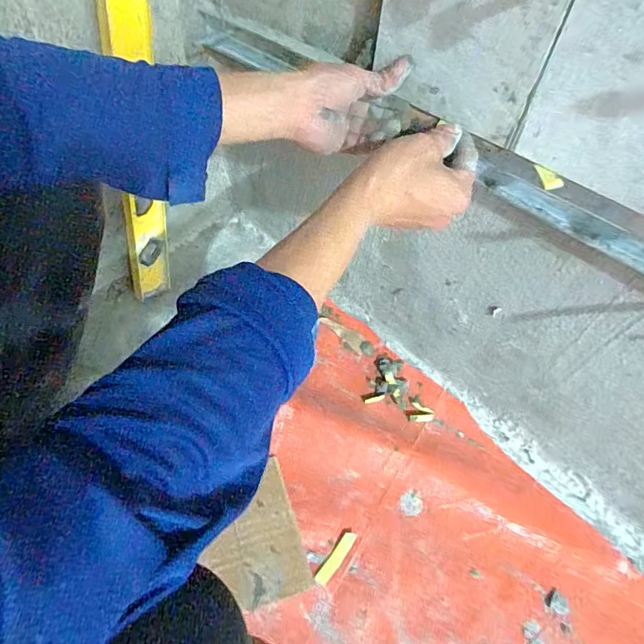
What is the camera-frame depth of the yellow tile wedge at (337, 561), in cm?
51.1
